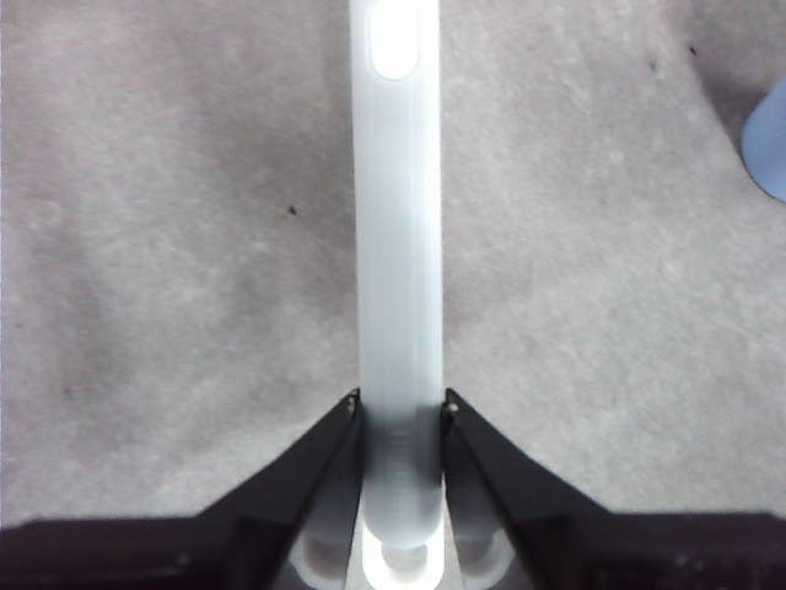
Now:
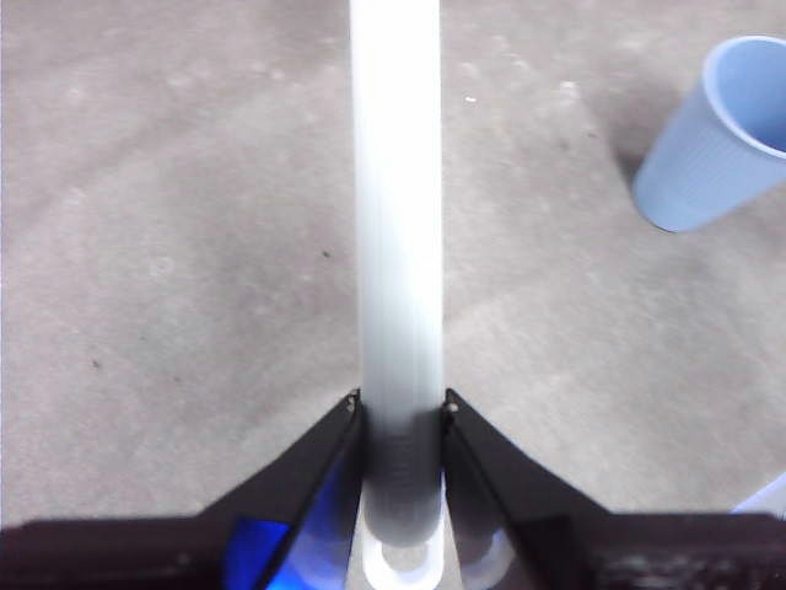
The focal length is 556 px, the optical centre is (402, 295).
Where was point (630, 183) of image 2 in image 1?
[740, 129]
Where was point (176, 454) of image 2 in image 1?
[58, 501]
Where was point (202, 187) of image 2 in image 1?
[108, 92]
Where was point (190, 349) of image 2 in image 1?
[83, 347]
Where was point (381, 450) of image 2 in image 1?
moved
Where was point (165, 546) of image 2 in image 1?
on the gripper
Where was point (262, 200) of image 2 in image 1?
[199, 120]
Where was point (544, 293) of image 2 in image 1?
[602, 288]
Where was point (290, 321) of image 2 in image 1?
[233, 311]
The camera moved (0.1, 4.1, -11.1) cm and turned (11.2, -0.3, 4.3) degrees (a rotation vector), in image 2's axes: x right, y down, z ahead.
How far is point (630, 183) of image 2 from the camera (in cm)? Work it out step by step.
Same point in image 1: (740, 129)
Lens distortion: small
With the camera's turn undone = (740, 129) rotated by (-11.2, 0.3, -4.3) degrees = (721, 218)
Parallax in x = 721 - 630 = 91 px
Pixels from centre = 721 - 402 = 319 px
Depth = (focal length * move right - pixels from centre * move ahead) / parallax = (556 * 0.1 - 319 * (-11.1)) / 91 = (55.6 - (-3540.9)) / 91 = 3596.5 / 91 = 39.5 cm
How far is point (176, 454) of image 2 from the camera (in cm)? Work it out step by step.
Same point in image 1: (58, 501)
Lens distortion: small
With the camera's turn undone = (58, 501) rotated by (-11.2, 0.3, -4.3) degrees = (49, 664)
Parallax in y = 664 - 454 = 210 px
Pixels from centre = 664 - 295 = 369 px
Depth = (focal length * move down - pixels from centre * move ahead) / parallax = (556 * 4.1 - 369 * (-11.1)) / 210 = (2279.6 - (-4095.9)) / 210 = 6375.5 / 210 = 30.4 cm
